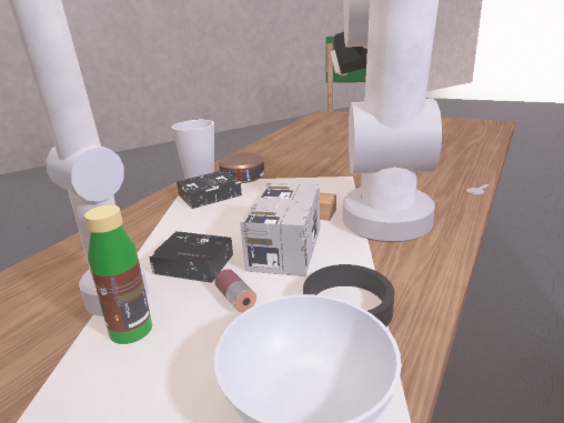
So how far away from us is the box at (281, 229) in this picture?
48.6 centimeters.

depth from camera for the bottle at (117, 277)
38.5 centimeters.

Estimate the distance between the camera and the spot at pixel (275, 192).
56.4 centimeters.

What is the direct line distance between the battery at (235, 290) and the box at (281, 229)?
8.7 centimeters.

